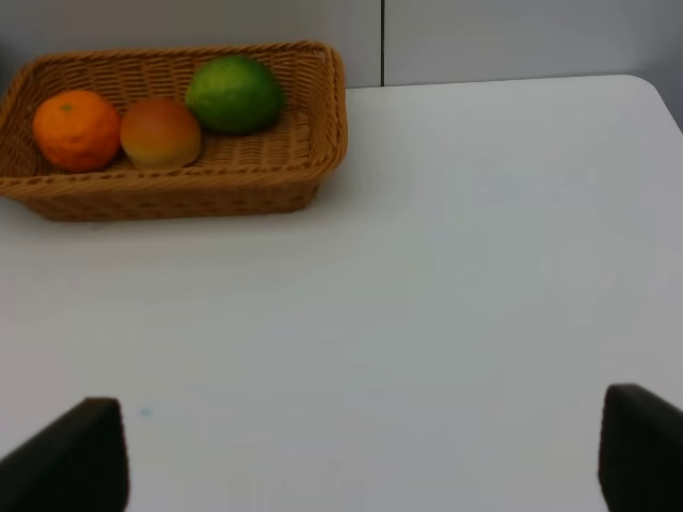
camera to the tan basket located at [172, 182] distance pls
47.7 cm
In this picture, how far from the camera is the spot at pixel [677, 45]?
62.1 cm
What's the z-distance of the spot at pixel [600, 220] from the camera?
51.5 cm
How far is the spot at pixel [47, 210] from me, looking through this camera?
52.5 cm
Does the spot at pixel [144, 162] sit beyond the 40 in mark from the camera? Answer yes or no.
no
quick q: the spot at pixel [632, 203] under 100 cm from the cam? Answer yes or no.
yes
